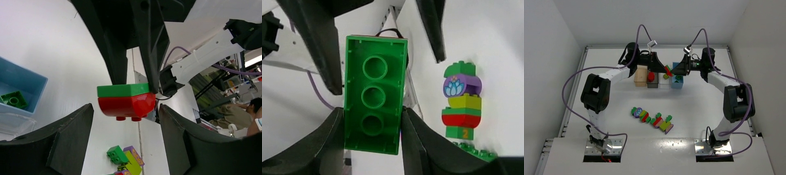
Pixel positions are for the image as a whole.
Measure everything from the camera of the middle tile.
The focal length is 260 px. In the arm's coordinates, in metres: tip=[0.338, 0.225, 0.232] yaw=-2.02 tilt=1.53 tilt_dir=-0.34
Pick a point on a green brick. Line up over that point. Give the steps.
Green brick: pixel (373, 104)
Spot straight below the gripper: (373, 112)
Gap right in the image: about 0.010 m
Gap up in the image: about -0.001 m
Image right, in the arm's axes = (cos(yaw), sin(yaw)) = (cos(-2.02), sin(-2.02)) = (-0.434, -0.901)
Image up, in the arm's axes = (-sin(yaw), cos(yaw)) = (0.901, -0.434)
Move = gap right * image right + gap up * image up = 0.010 * (-0.434, -0.901) + (-0.001) * (0.901, -0.434) = (-0.005, -0.009) m
Goal = tip + move = (0.338, 0.225) + (-0.005, -0.009) = (0.333, 0.216) m
Length of the move = sqrt((-0.005)^2 + (-0.009)^2) = 0.010 m
Lined up to begin with (within 0.02 m)? 0.010 < 0.02, so yes
